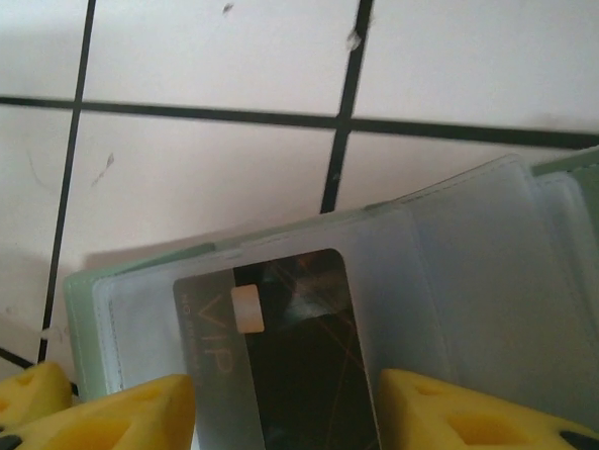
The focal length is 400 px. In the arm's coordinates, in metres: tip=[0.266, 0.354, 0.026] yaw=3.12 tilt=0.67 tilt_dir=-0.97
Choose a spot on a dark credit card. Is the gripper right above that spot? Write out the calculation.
Dark credit card: at (296, 334)
Spot straight below the gripper: (294, 387)
Offset right in the picture ≈ 0.001 m
Offset up in the picture ≈ 0.013 m
Picture right, in the arm's axes = (cos(yaw), sin(yaw)) = (cos(3.12), sin(3.12)) = (-1.000, 0.022)
Picture up, in the arm's axes = (-sin(yaw), cos(yaw)) = (-0.022, -1.000)
Move = offset right × picture right + offset up × picture up = 0.001 × (-1.000, 0.022) + 0.013 × (-0.022, -1.000) = (-0.001, -0.013) m
Goal = tip + move = (0.266, 0.354) + (-0.001, -0.013) = (0.265, 0.341) m
Distance to move = √((-0.001)² + (-0.013)²) = 0.013 m
Lined up (within 0.02 m)? 0.013 < 0.02, so yes
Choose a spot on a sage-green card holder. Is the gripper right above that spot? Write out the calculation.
Sage-green card holder: at (79, 303)
Spot straight below the gripper: (294, 387)
Offset right in the picture ≈ -0.080 m
Offset up in the picture ≈ 0.019 m
Picture right, in the arm's axes = (cos(yaw), sin(yaw)) = (cos(3.12), sin(3.12)) = (-1.000, 0.022)
Picture up, in the arm's axes = (-sin(yaw), cos(yaw)) = (-0.022, -1.000)
Move = offset right × picture right + offset up × picture up = -0.080 × (-1.000, 0.022) + 0.019 × (-0.022, -1.000) = (0.080, -0.021) m
Goal = tip + move = (0.266, 0.354) + (0.080, -0.021) = (0.346, 0.333) m
Distance to move = √(0.080² + (-0.021)²) = 0.083 m
Lined up (within 0.02 m)? 0.083 ≥ 0.02, so no
